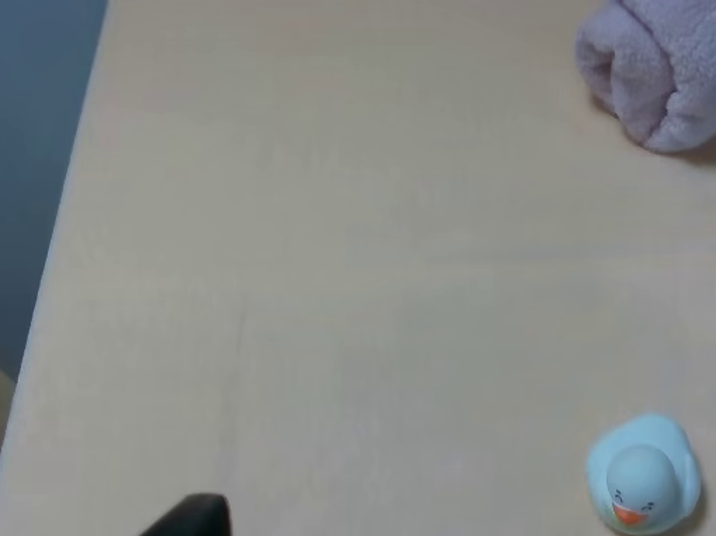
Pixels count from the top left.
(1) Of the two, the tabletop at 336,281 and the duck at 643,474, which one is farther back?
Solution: The farther one is the tabletop.
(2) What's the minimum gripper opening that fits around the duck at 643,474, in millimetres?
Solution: 47mm or so.
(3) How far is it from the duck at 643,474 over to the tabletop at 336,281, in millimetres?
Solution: The distance is about 185mm.
